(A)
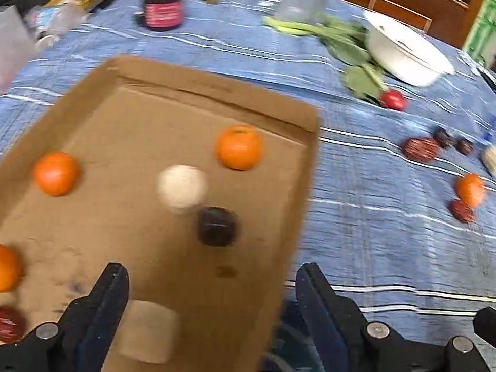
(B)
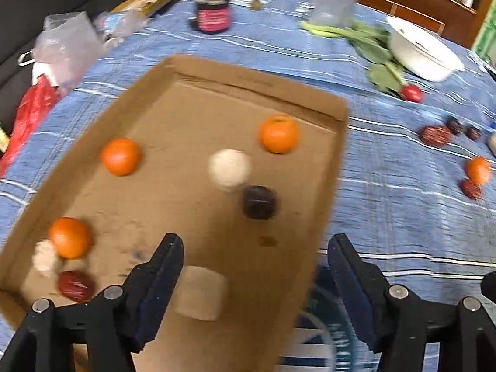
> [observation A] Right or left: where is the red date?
left
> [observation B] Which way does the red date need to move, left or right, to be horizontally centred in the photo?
right
